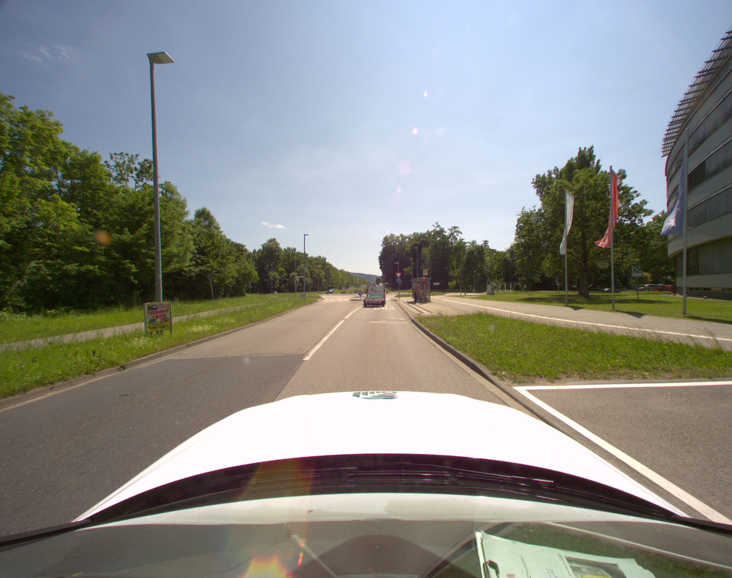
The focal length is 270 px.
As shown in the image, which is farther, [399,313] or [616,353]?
[399,313]

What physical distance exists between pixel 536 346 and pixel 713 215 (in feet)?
94.5

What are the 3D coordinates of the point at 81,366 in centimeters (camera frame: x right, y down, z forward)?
(-547, 148, 517)

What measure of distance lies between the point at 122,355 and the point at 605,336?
11.4m

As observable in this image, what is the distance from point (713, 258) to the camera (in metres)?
22.9

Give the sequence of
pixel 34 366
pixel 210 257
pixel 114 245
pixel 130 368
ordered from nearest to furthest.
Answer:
pixel 34 366 < pixel 130 368 < pixel 114 245 < pixel 210 257

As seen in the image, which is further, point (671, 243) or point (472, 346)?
point (671, 243)

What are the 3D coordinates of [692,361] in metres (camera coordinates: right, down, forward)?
(5.63, 1.29, 4.79)

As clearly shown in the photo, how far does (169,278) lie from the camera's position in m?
25.7

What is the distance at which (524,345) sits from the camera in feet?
20.4

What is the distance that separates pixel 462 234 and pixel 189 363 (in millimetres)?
81463

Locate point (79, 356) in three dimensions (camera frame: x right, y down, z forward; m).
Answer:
(-6.16, 1.43, 5.79)

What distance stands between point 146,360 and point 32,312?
15899 mm

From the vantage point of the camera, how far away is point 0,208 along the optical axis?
1388 centimetres

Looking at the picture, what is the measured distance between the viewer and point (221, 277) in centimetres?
2954

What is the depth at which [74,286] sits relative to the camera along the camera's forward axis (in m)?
16.8

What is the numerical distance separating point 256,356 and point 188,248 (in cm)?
2102

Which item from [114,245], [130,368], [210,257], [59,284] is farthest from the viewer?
[210,257]

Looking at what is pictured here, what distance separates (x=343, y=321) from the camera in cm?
1332

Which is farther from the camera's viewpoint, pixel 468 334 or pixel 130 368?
pixel 468 334

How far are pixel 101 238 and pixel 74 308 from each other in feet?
15.3

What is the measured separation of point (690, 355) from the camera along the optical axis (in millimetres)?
5093

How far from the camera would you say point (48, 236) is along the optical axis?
16006 millimetres
